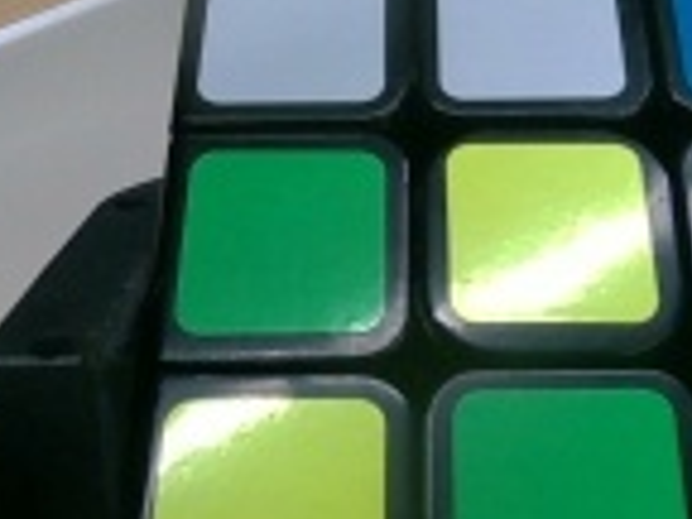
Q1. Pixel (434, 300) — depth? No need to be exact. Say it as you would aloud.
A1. eight centimetres

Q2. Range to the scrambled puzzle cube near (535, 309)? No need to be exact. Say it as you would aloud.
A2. eight centimetres

